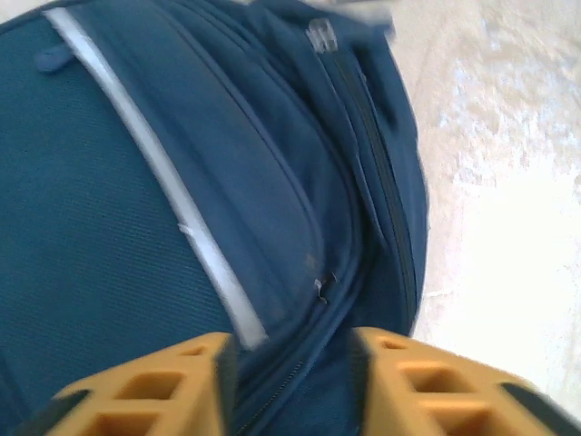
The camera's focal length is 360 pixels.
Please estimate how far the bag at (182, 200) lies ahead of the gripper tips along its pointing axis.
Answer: 8.6 centimetres
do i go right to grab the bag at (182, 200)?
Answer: No
